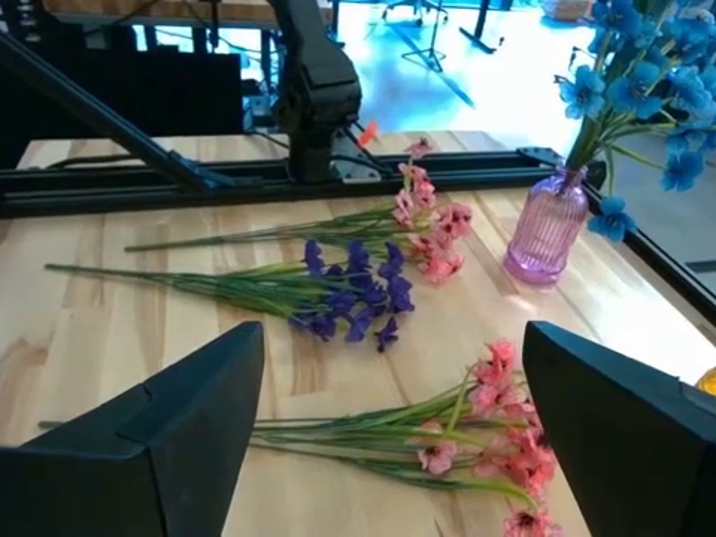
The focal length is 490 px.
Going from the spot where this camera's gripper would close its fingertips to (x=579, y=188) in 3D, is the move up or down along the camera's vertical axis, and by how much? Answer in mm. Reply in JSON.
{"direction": "up", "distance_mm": 97}

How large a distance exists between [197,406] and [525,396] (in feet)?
1.113

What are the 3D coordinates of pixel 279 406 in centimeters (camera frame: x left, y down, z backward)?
(6.1, 10.7, -37.8)

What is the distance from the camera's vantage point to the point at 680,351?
1.522ft

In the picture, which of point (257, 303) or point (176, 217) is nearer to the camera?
point (257, 303)

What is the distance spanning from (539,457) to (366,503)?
4.74 inches

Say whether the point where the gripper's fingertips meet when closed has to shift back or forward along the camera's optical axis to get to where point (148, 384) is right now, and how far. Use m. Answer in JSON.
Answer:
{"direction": "back", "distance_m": 0.035}

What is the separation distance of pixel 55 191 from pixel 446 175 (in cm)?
48.1

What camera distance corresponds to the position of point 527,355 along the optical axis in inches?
4.24

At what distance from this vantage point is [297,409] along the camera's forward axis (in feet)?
1.240

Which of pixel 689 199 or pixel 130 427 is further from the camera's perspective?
pixel 689 199

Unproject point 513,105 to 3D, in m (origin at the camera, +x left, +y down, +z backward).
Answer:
(-1.038, -1.088, -3.192)

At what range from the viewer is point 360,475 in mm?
341

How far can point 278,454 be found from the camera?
34.8 centimetres

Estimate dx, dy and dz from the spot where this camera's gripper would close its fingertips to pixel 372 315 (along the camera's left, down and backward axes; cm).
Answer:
(-0.2, 2.5, -33.5)

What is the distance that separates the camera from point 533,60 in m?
3.865

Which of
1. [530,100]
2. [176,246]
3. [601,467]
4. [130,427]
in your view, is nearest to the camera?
[130,427]

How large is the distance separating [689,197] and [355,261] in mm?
2644

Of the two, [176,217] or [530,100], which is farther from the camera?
[530,100]

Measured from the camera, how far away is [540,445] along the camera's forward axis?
326mm

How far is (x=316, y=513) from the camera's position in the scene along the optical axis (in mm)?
318

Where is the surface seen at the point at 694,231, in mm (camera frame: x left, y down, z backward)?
(-1556, -170, -2207)

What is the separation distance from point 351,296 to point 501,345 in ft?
0.490

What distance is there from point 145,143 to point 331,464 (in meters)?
0.382

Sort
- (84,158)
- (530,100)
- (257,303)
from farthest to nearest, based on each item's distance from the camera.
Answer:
1. (530,100)
2. (84,158)
3. (257,303)

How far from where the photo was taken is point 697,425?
0.063 metres

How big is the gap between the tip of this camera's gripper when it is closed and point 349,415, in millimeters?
285
